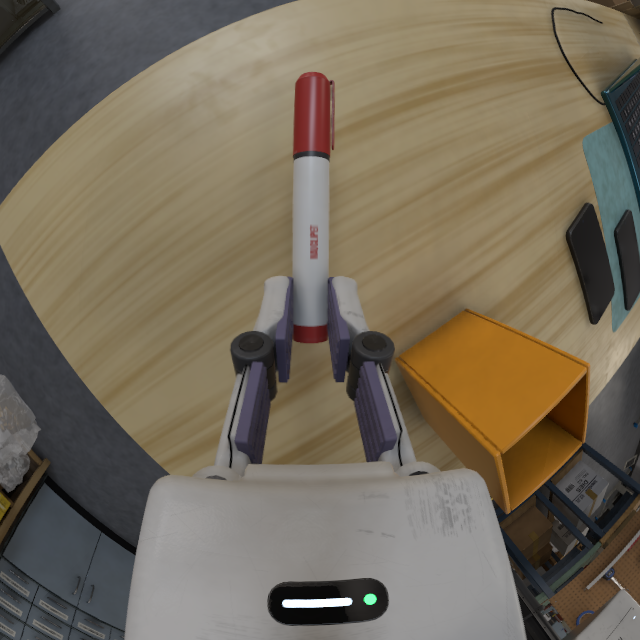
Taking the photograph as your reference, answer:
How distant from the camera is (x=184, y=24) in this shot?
0.64 metres

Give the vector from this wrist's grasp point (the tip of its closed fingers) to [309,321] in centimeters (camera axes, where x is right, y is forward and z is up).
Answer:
(-0.1, 0.2, -0.2)

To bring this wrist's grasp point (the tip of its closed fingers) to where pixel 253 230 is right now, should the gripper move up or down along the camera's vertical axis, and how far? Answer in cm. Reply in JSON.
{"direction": "up", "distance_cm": 5.8}

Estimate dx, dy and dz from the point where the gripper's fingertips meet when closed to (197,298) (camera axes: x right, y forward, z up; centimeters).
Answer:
(-8.1, 6.5, 1.3)

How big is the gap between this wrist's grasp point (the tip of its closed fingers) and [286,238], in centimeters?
8.8

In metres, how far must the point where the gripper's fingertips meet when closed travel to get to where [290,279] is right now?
0.02

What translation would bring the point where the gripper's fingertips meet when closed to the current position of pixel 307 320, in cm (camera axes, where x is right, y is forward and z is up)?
(-0.2, 0.2, -0.2)

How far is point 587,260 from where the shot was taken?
0.26 meters

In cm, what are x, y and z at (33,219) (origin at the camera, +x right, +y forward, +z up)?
(-22.3, 15.5, 7.8)

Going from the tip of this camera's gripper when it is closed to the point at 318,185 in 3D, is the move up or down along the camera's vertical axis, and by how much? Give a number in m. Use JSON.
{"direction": "up", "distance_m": 0.058}

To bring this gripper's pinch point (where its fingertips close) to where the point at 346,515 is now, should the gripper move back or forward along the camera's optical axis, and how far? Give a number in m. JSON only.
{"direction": "back", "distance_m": 0.090}

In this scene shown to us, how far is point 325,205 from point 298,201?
1.2 centimetres

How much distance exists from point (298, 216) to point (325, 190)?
0.02 meters

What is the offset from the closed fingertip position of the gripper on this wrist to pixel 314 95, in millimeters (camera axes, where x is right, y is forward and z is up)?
(2, -18, 104)

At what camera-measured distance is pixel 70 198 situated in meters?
0.16

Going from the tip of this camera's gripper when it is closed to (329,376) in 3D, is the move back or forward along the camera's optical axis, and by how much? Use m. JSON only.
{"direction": "forward", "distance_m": 0.102}

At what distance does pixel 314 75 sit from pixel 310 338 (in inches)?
5.08

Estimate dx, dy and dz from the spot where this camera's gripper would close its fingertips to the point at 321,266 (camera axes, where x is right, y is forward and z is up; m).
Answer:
(0.005, 0.000, 0.022)

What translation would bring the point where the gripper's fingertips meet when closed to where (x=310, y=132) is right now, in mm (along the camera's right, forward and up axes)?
(0, -15, 84)

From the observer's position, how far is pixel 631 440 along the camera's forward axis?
7.790 ft
